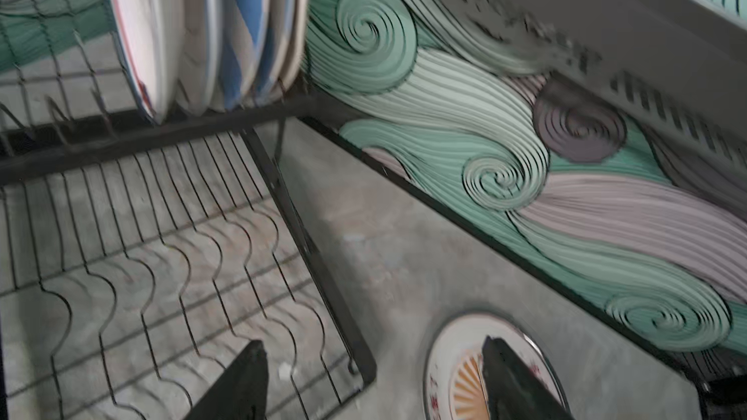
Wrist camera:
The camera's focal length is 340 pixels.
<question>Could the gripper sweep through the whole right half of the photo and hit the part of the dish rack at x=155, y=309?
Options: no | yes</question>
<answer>no</answer>
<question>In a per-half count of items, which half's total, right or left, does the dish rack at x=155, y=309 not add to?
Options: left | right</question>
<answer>right</answer>
